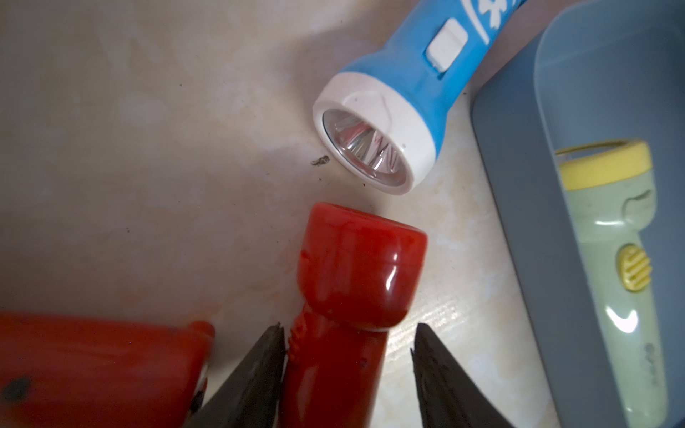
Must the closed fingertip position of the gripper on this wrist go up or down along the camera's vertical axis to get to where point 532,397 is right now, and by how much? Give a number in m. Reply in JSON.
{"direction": "down", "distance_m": 0.053}

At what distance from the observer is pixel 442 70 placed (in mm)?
83

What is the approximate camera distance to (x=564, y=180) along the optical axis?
0.094 metres

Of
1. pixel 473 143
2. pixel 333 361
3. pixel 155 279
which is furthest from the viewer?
pixel 473 143

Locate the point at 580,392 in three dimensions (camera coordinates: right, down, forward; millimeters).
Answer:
(117, 87, 119)

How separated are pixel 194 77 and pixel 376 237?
0.319 feet

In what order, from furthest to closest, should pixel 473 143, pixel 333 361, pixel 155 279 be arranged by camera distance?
1. pixel 473 143
2. pixel 155 279
3. pixel 333 361

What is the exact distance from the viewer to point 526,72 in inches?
3.43

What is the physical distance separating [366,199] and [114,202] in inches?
4.08

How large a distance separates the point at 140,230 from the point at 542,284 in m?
0.182

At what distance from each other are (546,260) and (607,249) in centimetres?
2.0

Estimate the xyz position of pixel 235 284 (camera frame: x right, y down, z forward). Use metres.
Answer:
(-0.047, 0.032, 0.104)

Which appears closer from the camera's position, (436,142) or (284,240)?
(436,142)

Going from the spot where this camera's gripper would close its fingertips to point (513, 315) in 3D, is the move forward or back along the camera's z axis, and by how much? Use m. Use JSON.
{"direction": "forward", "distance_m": 0.039}

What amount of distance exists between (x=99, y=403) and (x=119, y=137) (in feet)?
0.275

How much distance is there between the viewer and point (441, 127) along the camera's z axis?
0.257ft

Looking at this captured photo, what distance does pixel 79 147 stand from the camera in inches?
3.60

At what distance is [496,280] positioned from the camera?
13.2 cm

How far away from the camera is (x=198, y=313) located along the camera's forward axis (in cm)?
10.1

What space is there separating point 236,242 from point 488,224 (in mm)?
127

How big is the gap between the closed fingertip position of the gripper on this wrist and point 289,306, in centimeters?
3.0

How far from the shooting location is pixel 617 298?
99mm

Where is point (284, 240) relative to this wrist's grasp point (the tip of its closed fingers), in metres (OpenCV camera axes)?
(-0.027, -0.036, 0.013)

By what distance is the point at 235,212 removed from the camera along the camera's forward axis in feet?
0.339

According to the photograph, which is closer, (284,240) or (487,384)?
(284,240)

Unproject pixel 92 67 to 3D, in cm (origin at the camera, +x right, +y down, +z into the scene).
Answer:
(-9.7, -5.0, 9.2)

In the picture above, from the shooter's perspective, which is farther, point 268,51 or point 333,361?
point 268,51
